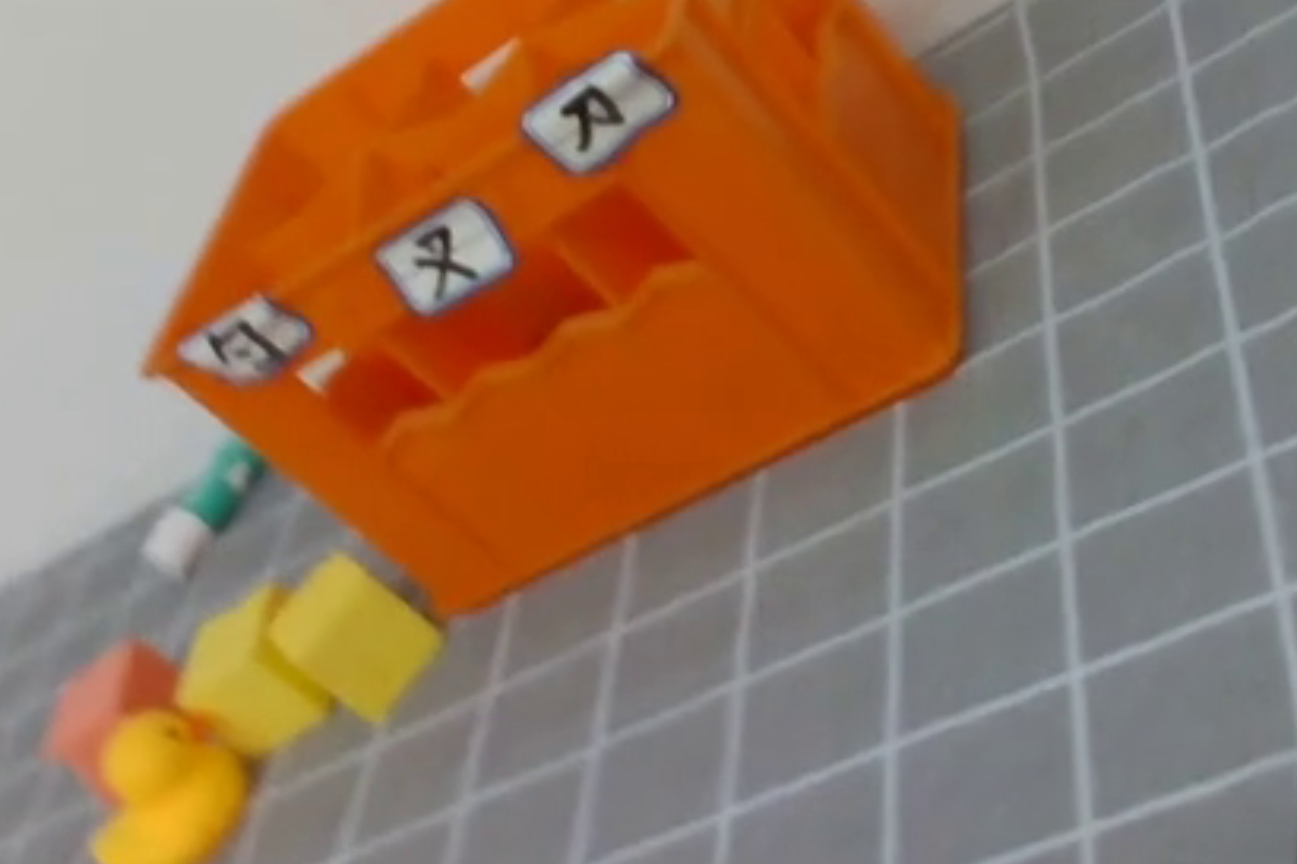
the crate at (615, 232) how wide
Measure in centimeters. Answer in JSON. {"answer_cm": 22.1}
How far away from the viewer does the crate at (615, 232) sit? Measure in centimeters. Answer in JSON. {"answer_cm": 50.4}
